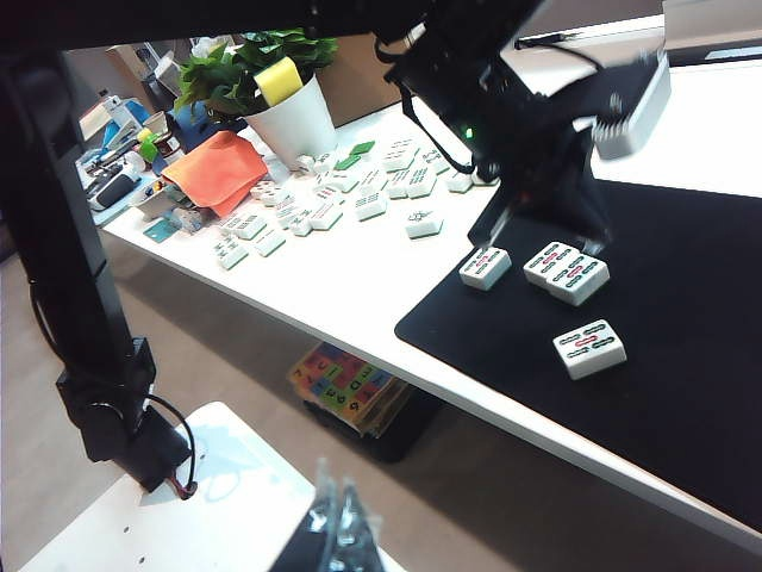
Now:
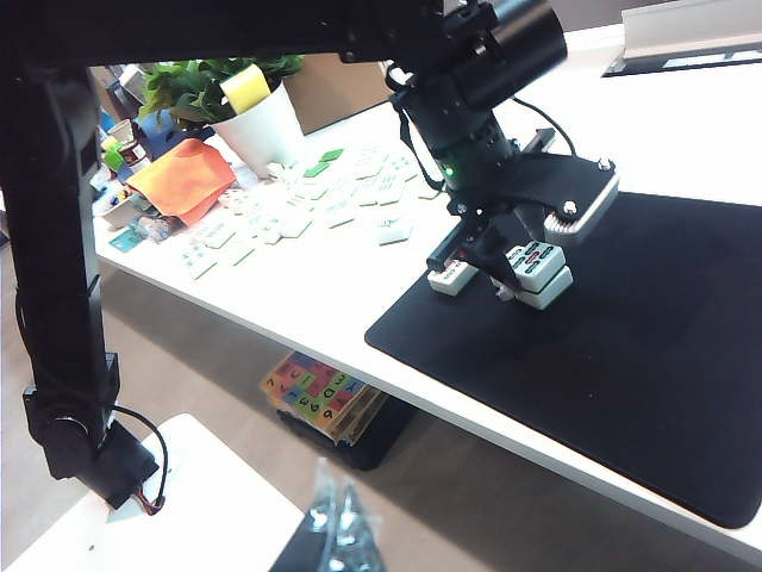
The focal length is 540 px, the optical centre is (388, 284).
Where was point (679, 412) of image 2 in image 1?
[718, 414]
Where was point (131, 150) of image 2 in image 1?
[166, 142]
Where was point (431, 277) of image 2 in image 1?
[463, 271]
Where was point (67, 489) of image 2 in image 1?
[103, 471]
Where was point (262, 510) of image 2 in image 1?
[291, 499]
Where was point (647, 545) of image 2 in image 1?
[676, 548]
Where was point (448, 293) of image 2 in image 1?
[479, 288]
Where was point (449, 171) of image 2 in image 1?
moved
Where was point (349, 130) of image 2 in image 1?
[380, 122]
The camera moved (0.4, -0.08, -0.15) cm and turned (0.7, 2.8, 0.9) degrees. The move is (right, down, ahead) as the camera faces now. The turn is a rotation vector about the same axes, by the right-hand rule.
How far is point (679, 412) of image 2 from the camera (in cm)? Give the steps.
In image 1: (718, 414)
Lens distortion: small
Corrected for the turn = (718, 414) rotated by (-0.7, -2.8, -0.9) degrees = (686, 412)
Shift in x = 686 - 679 = 7 px, too small to triangulate
Depth ≈ 37.2 cm
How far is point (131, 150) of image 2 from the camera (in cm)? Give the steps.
In image 1: (166, 142)
Lens distortion: small
Corrected for the turn = (166, 142) rotated by (-0.7, -2.8, -0.9) degrees = (133, 150)
Shift in x = 133 - 131 = 2 px, too small to triangulate
Depth ≈ 131.8 cm
